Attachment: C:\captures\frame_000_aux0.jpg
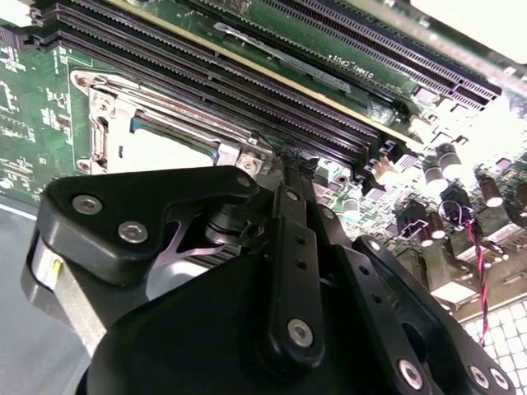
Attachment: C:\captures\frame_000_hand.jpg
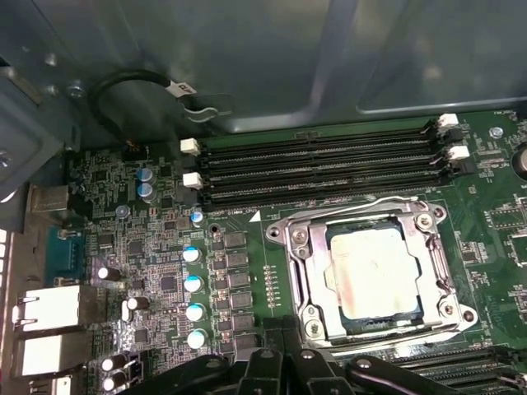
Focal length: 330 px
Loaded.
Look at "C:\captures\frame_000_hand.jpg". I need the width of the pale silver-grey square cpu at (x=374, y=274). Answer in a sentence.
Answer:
I'd put it at 45 millimeters.
